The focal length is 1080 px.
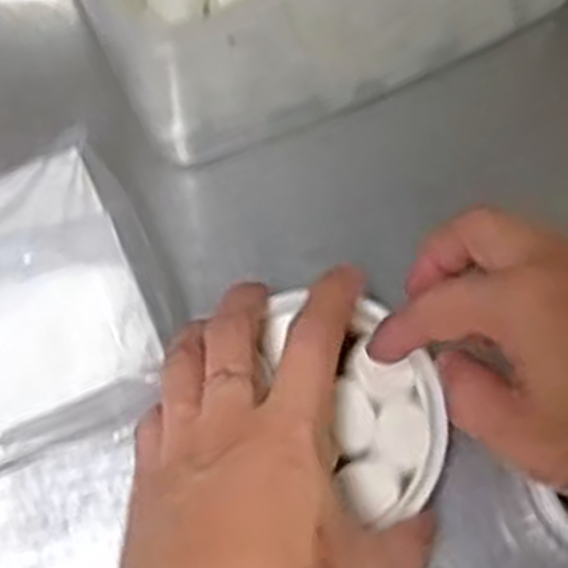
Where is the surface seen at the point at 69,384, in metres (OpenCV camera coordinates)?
(-0.082, 0.038, 0.426)

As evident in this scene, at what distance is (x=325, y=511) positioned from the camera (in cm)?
36.1

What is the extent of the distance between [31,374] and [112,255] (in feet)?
0.18

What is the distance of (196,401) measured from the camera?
1.282 feet

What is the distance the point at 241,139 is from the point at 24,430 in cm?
17.2

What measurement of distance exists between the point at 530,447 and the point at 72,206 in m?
0.21

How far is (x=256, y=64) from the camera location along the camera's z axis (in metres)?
0.47

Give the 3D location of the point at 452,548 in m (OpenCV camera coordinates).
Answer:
(0.070, 0.108, 0.457)

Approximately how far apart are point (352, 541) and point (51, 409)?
132 millimetres

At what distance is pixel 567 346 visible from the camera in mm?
336

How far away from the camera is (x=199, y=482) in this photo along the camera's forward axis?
0.37 meters

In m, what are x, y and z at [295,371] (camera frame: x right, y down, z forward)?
(0.004, 0.030, 0.381)

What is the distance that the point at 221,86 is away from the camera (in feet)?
1.54

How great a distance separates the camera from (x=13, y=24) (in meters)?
0.55

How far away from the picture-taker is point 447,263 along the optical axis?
0.41 meters

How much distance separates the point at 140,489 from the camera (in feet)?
1.29
